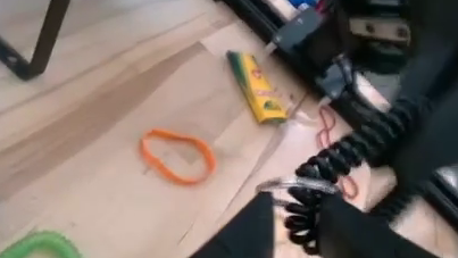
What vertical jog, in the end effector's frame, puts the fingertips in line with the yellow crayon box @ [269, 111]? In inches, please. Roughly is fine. 2 in down.
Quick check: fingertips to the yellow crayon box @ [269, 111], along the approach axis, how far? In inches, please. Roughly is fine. 12 in.
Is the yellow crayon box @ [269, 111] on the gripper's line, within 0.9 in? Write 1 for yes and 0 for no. 0
